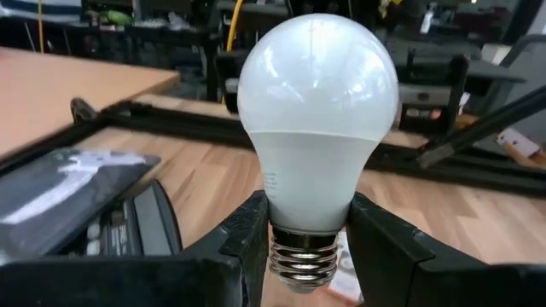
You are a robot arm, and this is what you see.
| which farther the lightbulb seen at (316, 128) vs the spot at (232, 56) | spot at (232, 56) |
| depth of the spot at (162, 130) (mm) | 445 |
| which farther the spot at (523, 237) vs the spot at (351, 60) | spot at (523, 237) |
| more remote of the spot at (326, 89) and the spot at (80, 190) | spot at (80, 190) |
